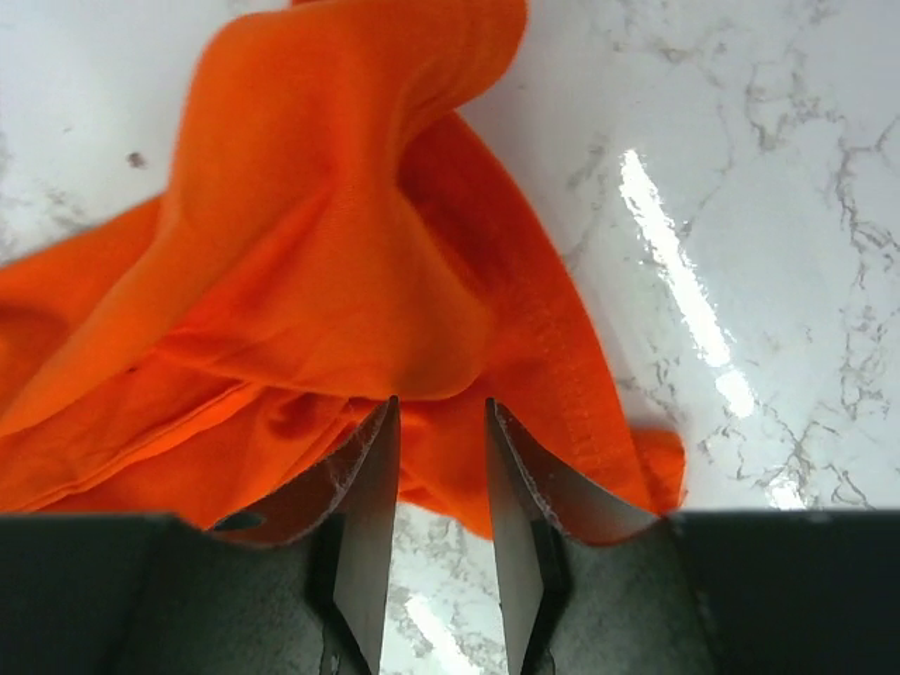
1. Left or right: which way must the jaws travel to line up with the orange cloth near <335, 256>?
Left.
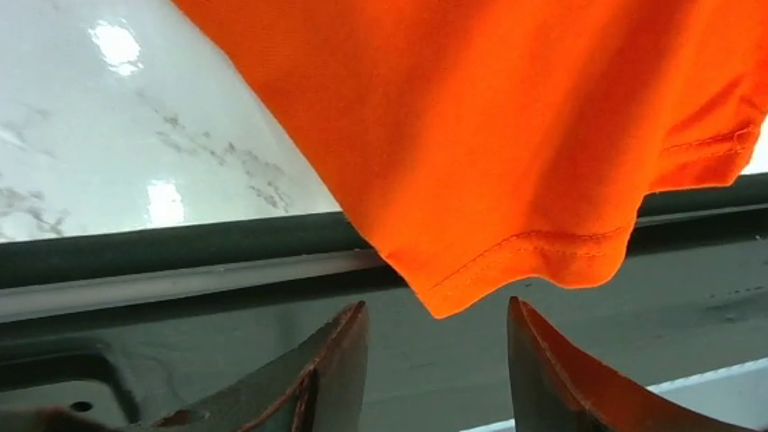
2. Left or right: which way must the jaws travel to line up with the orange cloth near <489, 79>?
Right.
